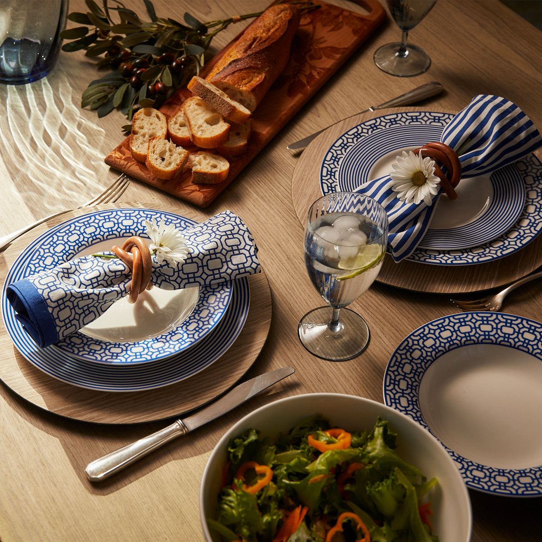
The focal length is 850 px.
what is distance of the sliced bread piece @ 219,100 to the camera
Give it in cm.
110.9 cm
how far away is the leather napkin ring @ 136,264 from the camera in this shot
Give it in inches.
33.3 in
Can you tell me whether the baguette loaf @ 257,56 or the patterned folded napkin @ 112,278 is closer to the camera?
the patterned folded napkin
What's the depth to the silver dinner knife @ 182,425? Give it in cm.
82.2 cm
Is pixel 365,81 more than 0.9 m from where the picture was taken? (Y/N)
Y
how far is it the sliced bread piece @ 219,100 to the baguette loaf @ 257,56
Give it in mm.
116 mm
